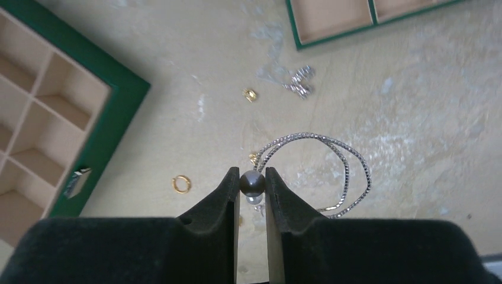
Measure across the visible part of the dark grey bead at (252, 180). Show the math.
Actual span: about 1.3 cm
Endpoints: (252, 170), (252, 197)
Span in pixels = 197 - 170 = 27 px
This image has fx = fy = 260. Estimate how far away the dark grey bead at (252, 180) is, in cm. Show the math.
Depth = focal length * actual span / span in pixels = 260 * 1.3 / 27 = 12.5 cm
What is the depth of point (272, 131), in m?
0.274
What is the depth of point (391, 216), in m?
0.281
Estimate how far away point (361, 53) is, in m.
0.244
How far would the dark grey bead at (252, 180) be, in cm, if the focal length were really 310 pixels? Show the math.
Depth = focal length * actual span / span in pixels = 310 * 1.3 / 27 = 14.9 cm
